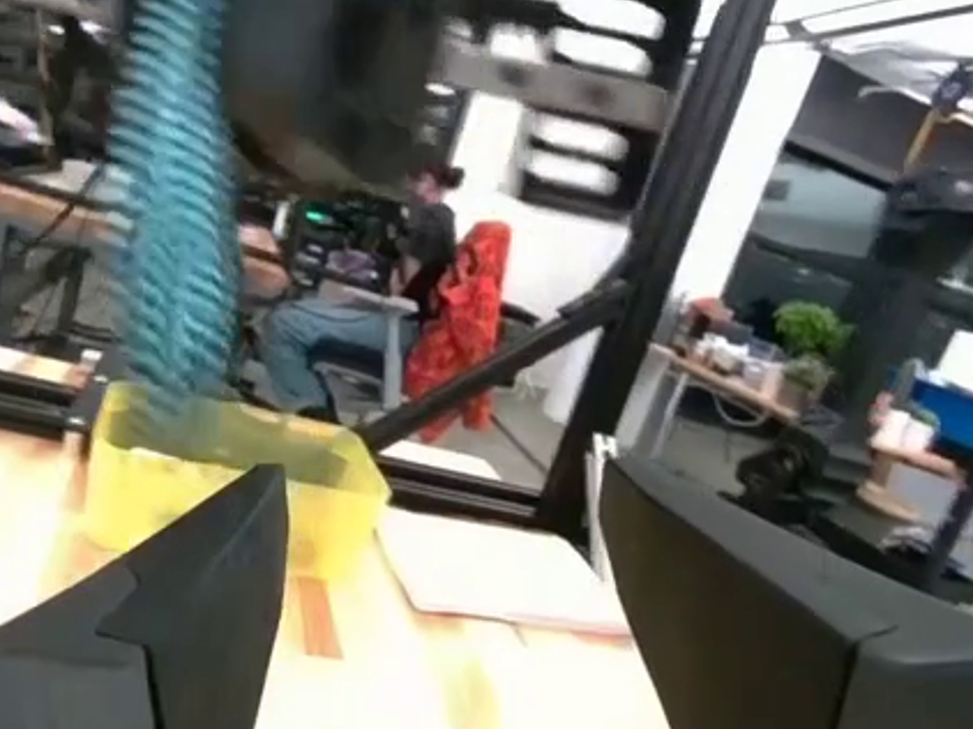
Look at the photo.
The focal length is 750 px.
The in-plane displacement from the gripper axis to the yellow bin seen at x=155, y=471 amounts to 5.4 inches left and 5.8 inches down.
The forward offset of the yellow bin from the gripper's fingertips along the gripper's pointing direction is 11.2 inches.
